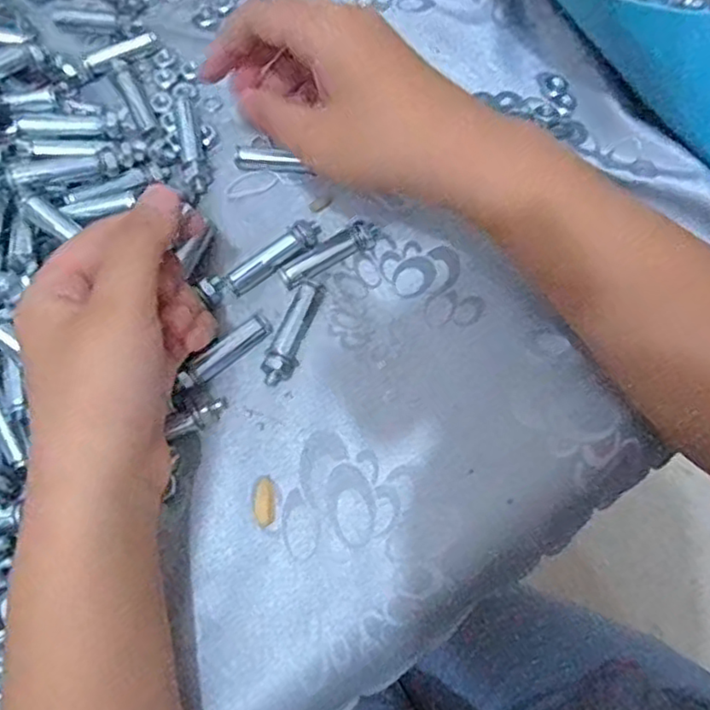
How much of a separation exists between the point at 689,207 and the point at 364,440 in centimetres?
20.0

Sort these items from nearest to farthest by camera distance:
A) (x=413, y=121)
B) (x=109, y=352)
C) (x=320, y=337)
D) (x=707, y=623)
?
(x=109, y=352) < (x=413, y=121) < (x=320, y=337) < (x=707, y=623)

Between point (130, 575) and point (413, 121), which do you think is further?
point (413, 121)

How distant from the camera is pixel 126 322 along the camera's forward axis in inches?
9.18

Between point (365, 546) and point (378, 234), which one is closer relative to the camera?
point (365, 546)

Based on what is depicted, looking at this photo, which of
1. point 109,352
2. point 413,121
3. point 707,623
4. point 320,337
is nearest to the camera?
point 109,352

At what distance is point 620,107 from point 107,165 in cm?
27.0

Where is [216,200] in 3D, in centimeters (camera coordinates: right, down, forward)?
(-7.3, -8.2, 35.4)

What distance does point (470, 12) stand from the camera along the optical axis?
1.294 feet

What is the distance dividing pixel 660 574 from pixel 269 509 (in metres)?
0.910

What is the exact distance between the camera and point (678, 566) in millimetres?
1002

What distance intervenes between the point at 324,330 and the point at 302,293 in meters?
0.021

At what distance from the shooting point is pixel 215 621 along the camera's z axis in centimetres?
28.0

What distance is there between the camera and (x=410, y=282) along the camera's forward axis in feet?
1.100

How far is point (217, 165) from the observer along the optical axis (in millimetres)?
359

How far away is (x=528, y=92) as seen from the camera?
37.5cm

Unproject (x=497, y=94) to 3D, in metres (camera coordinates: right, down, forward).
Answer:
(0.080, -0.147, 0.376)

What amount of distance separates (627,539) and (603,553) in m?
0.042

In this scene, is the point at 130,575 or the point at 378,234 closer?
the point at 130,575

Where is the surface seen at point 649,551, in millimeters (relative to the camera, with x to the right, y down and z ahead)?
(448, 299, 1016)

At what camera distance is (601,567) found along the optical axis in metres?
1.029

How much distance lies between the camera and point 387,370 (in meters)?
0.318
